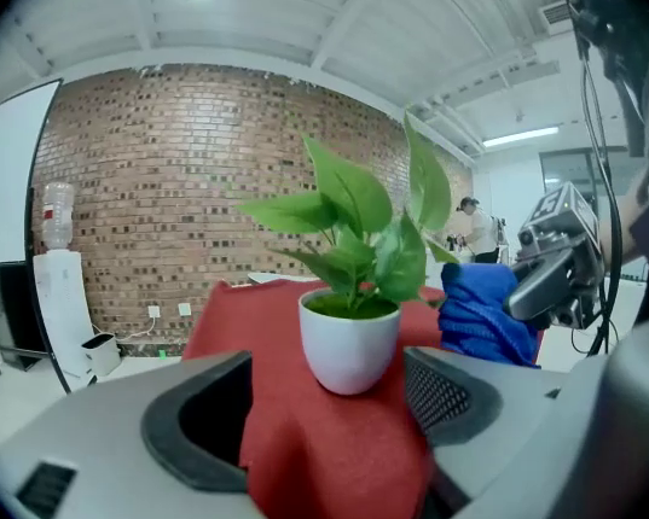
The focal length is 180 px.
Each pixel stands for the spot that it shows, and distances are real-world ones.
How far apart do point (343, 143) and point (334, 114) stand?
36.9cm

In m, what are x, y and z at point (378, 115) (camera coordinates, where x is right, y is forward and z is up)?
(0.711, 2.013, 1.930)

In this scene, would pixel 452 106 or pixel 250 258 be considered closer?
pixel 250 258

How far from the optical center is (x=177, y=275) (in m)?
1.260

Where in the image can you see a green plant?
[365,213]

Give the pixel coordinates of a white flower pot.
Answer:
(351, 344)

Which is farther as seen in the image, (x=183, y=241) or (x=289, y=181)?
(x=289, y=181)

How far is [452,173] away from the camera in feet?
9.619

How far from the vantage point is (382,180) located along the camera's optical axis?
2097mm

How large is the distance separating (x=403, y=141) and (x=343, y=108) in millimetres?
1014

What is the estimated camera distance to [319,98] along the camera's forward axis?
5.384 feet

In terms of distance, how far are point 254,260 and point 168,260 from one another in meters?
0.707

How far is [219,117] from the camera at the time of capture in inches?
49.38

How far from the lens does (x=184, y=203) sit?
123.4 cm

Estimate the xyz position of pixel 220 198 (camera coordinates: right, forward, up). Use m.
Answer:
(-0.850, 1.354, 0.496)

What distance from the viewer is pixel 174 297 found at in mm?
1263

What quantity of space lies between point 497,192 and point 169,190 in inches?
210.89

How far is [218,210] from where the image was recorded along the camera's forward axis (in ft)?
4.445

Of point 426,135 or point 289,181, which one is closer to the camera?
point 289,181
